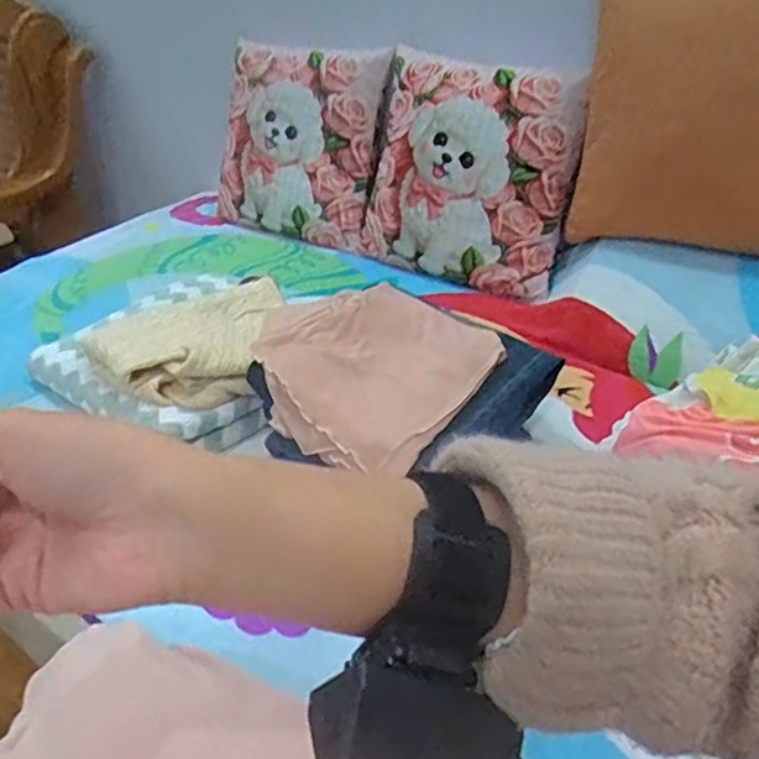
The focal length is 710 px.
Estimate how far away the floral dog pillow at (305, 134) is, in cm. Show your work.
Endpoints: (314, 49), (285, 235)
Actual size ≈ 36.7 cm
Size in pixels = √((314 − 285)² + (235 − 49)²) = 188 px
Distance = focal length × actual size ÷ size in pixels = 710 × 36.7 ÷ 188 = 138.6 cm
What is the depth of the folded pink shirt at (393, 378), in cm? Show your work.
Endpoints: (252, 352), (504, 352)
Actual size ≈ 28.4 cm
Size in pixels = 504 − 252 = 252 px
Distance = focal length × actual size ÷ size in pixels = 710 × 28.4 ÷ 252 = 80.0 cm
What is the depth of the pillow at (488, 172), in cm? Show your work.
Endpoints: (514, 67), (477, 289)
Actual size ≈ 36.7 cm
Size in pixels = √((514 − 477)² + (289 − 67)²) = 225 px
Distance = focal length × actual size ÷ size in pixels = 710 × 36.7 ÷ 225 = 115.8 cm
